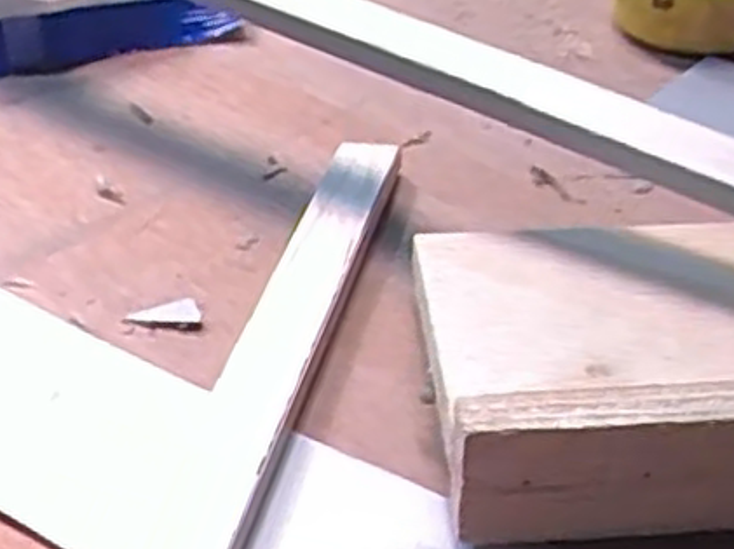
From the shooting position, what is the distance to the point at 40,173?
1.198 ft

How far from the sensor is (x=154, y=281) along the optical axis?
31.9 centimetres

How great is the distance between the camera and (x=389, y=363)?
289 mm

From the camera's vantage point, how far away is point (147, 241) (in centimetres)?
33.4

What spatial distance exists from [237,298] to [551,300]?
9.0 cm

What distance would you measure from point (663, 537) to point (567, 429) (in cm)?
3.8

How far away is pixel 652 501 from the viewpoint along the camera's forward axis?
0.229 m

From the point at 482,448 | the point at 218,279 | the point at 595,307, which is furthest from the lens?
the point at 218,279

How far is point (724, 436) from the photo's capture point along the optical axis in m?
0.223

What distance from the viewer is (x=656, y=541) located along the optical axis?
237 millimetres

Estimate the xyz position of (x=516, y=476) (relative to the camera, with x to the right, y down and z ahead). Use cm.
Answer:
(3.1, 4.1, 22.5)

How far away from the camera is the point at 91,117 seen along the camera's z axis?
0.394 metres

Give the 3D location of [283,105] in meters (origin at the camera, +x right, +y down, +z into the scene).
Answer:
(-0.030, -0.061, 0.398)

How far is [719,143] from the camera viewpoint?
28.1cm

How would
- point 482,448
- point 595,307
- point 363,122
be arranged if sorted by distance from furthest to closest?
point 363,122, point 595,307, point 482,448

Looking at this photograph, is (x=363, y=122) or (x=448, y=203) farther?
(x=363, y=122)

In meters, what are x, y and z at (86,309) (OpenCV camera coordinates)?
(-0.079, 0.010, 0.310)

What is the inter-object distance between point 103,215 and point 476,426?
0.172 meters

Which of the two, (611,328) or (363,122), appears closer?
(611,328)

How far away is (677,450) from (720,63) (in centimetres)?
22.7

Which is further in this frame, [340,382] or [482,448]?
[340,382]

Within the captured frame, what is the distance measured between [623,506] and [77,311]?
0.160m
